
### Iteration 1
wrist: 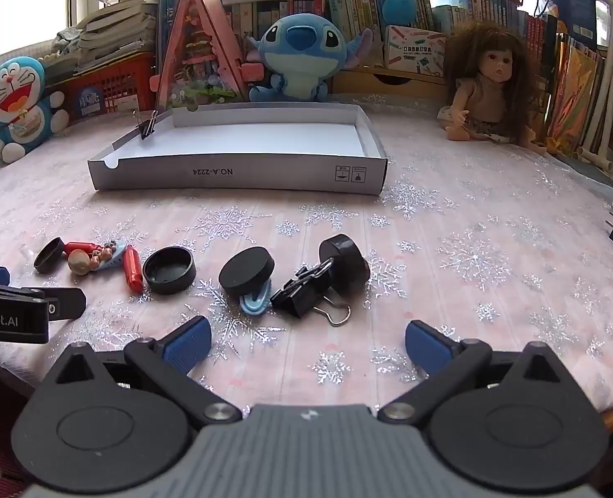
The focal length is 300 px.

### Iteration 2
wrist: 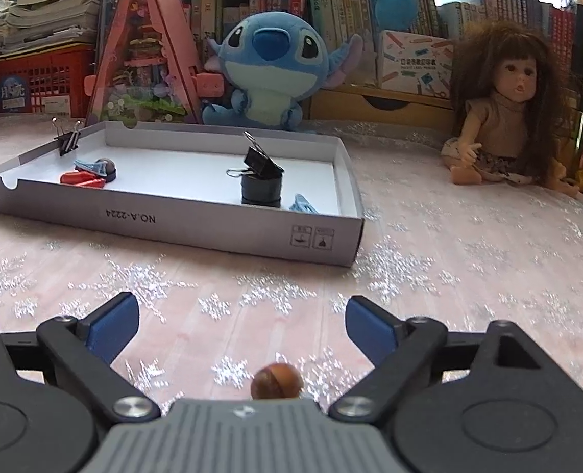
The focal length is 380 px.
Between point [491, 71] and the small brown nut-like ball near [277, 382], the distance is 48cm.
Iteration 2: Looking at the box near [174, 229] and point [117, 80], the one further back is point [117, 80].
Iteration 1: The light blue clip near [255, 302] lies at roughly 16cm from the camera.
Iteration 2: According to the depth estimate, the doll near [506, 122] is 45cm from the camera.
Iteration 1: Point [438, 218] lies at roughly 24cm from the camera.
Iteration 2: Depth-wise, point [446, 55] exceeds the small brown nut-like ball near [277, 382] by 38cm.
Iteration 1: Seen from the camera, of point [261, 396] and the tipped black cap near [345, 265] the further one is the tipped black cap near [345, 265].
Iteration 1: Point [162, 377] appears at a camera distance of 7cm.
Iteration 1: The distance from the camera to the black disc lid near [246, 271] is 17cm.
